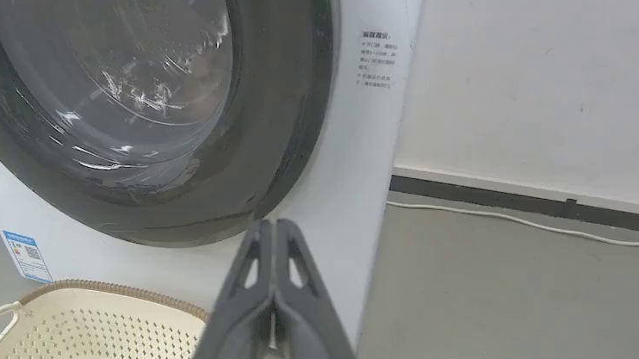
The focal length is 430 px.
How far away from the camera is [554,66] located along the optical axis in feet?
2.837

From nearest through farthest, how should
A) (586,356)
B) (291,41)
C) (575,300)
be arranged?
(291,41)
(586,356)
(575,300)

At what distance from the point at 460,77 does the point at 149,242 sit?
700mm

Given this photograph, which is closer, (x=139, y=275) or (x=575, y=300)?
(x=139, y=275)

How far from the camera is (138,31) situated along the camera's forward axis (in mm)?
452

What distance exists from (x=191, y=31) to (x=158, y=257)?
1.032ft

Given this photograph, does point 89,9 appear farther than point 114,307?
No

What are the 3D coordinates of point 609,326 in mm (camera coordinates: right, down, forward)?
(492, 252, 757)

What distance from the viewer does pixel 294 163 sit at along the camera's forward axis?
379 millimetres

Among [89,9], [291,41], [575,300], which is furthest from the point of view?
[575,300]

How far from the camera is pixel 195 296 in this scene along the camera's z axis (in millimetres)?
598

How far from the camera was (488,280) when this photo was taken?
835 millimetres

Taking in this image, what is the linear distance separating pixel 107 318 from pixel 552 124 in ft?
2.965

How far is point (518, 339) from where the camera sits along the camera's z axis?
0.721 m

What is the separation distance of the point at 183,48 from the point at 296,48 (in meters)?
0.178

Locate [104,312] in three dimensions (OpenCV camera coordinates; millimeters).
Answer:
(-309, 192, 560)

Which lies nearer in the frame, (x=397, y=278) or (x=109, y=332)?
(x=109, y=332)

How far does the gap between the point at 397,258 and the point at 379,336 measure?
0.659ft

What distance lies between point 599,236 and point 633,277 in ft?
0.382

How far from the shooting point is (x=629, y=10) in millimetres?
800

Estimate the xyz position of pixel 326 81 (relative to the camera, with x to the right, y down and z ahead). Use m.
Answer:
(0.004, -0.077, 0.340)

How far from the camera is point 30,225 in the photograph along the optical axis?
60.8 cm

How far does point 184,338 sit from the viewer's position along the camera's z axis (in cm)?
54.8
